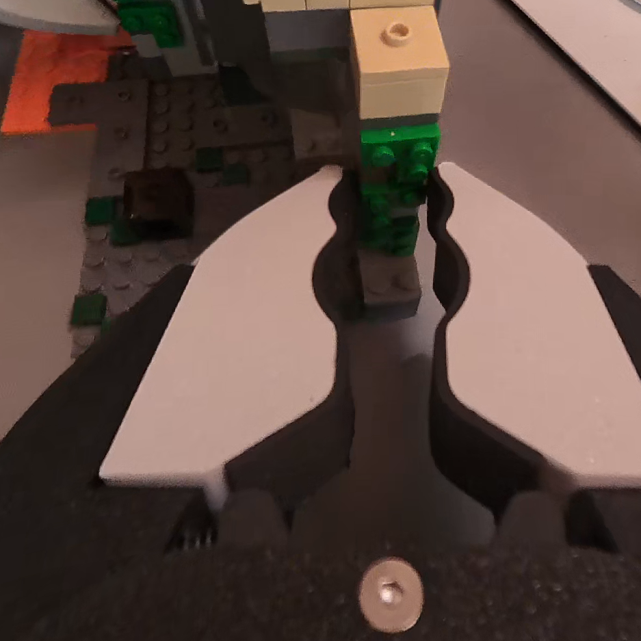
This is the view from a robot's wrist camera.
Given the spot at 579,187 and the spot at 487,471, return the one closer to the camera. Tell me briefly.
The spot at 487,471, it seems.

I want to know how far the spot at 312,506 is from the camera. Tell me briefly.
The camera is 0.152 meters from the spot at 312,506.

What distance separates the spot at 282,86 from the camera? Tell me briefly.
Roughly 0.127 meters.

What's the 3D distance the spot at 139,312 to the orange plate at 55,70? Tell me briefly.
roughly 0.157 meters

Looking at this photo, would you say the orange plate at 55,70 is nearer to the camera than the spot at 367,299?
no

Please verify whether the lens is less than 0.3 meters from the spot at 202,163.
yes

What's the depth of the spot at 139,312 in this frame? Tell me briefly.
Close to 0.091 meters.

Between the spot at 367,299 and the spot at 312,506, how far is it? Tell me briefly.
approx 0.053 meters

